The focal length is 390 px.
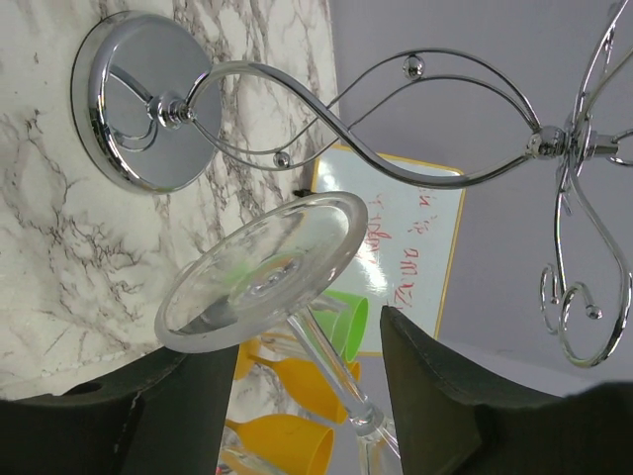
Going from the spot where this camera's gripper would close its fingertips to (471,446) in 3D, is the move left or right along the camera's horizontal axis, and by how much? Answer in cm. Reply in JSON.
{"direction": "right", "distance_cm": 3.0}

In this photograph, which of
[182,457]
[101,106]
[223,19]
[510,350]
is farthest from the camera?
[510,350]

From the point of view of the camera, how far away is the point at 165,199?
374 mm

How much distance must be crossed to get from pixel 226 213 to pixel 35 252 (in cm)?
21.8

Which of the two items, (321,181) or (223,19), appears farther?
(321,181)

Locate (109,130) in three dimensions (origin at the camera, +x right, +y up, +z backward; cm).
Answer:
(-15.5, 8.3, -28.3)

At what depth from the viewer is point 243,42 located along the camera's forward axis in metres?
0.432

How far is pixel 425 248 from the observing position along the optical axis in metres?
0.691

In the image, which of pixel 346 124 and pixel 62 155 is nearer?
pixel 62 155

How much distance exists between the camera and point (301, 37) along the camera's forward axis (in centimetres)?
54.5

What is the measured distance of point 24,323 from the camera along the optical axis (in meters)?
0.273

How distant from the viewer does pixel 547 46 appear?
1.758ft

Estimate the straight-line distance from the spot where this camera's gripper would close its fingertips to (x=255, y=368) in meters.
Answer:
0.511

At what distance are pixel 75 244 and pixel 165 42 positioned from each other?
0.581ft

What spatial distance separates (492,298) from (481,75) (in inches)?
22.22

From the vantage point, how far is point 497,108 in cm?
62.5

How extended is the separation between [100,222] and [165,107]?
10.9 cm

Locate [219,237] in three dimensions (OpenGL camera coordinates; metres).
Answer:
(-0.120, 0.006, -0.463)

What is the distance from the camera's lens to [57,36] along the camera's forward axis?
256 millimetres

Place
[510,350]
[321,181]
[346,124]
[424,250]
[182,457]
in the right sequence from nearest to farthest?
[182,457], [321,181], [424,250], [346,124], [510,350]

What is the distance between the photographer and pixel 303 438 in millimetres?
422

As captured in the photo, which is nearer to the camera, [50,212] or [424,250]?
[50,212]

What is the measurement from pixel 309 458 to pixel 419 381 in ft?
1.291

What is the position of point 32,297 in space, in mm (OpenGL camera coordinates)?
(-207, -39, -275)

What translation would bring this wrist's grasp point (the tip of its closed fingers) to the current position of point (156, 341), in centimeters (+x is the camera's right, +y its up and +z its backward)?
(-3.1, -0.4, 6.0)

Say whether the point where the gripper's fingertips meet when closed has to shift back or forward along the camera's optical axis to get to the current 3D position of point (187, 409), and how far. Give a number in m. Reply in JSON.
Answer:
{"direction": "back", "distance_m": 0.053}

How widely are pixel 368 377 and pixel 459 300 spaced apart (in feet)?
1.027
